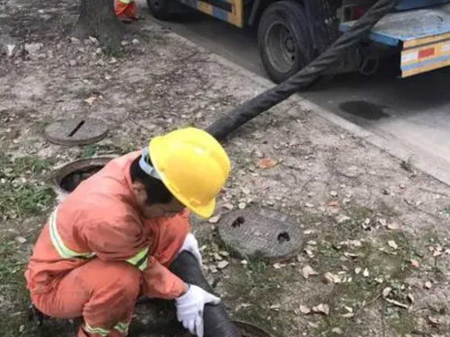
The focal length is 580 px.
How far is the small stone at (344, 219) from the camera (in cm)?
386.5
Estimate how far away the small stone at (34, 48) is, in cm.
694.5
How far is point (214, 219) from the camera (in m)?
3.90
